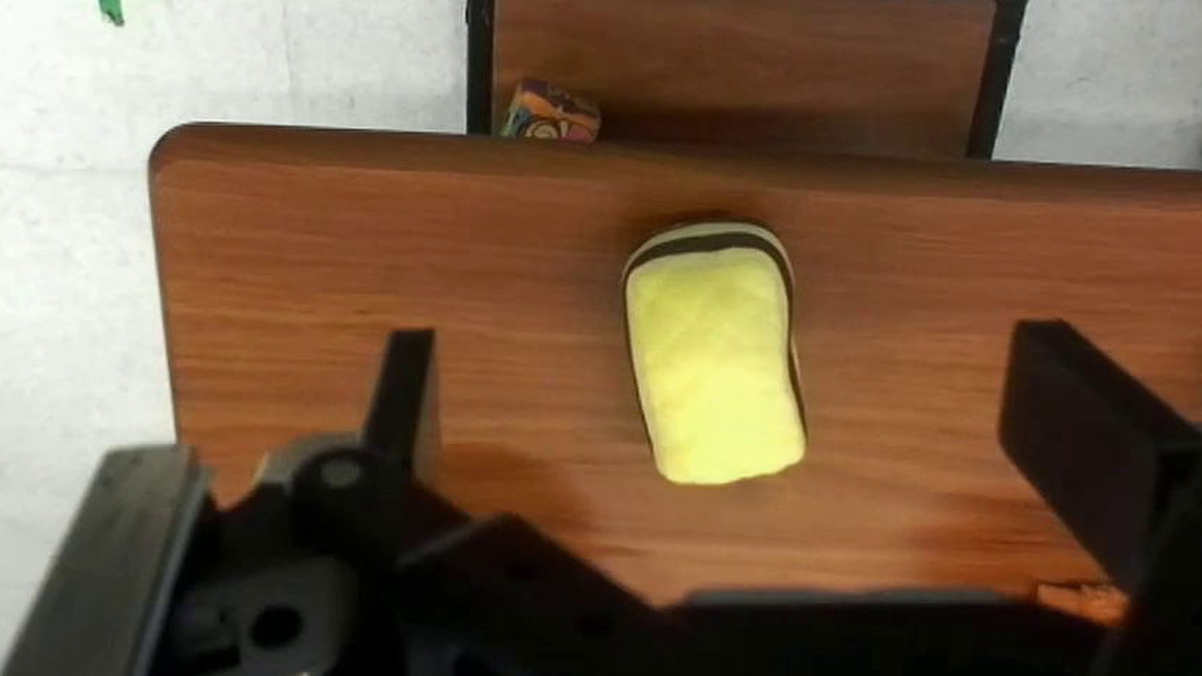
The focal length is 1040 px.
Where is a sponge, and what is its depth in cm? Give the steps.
Position in the image: (712, 347)
Edges: (703, 222), (725, 483)
Size in pixels = sqrt((725 - 703)^2 + (483 - 222)^2) = 262 px
Actual size ≈ 8.3 cm
Depth = focal length * actual size / size in pixels = 1040 * 8.3 / 262 = 32.9 cm
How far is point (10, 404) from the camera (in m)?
1.307
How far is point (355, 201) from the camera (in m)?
0.354
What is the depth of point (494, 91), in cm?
104.8
